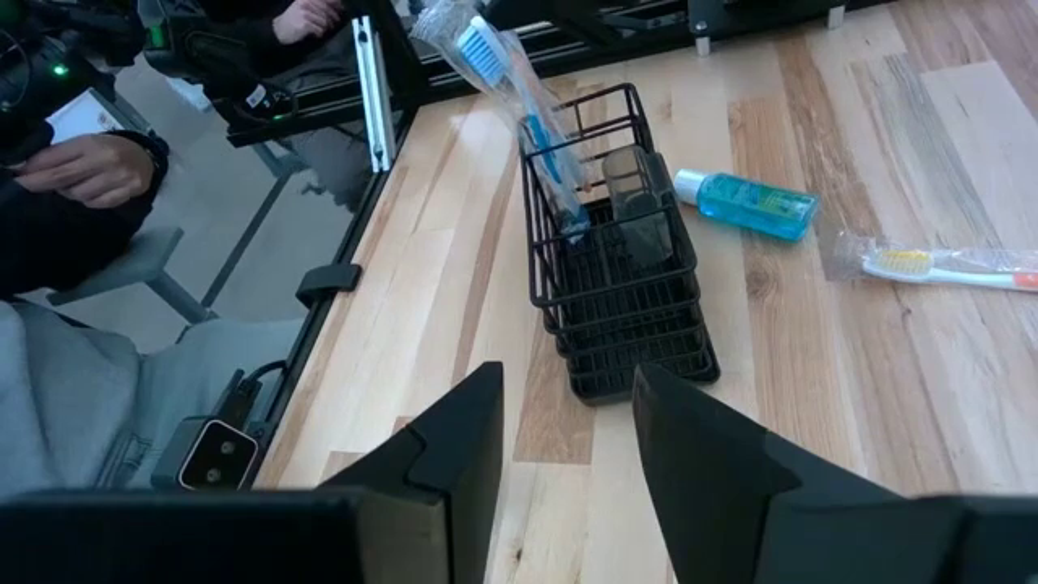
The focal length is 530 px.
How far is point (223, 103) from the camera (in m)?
0.639
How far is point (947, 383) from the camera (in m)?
0.252
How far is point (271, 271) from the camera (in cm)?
186.1
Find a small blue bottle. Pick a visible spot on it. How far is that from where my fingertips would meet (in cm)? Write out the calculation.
Where the fingertips would meet: at (571, 383), depth ~ 10.9 cm
Small blue bottle: at (769, 210), depth ~ 32.7 cm
Forward = object depth - fingertip depth = 32.7 - 10.9 = 21.8 cm
Right of the fingertips ~ 14.5 cm
Down from the fingertips ~ -7.1 cm
Straight-line distance = sqrt(forward**2 + right**2 + down**2) = sqrt(21.8**2 + 14.5**2 + (-7.1)**2) = 27.1 cm
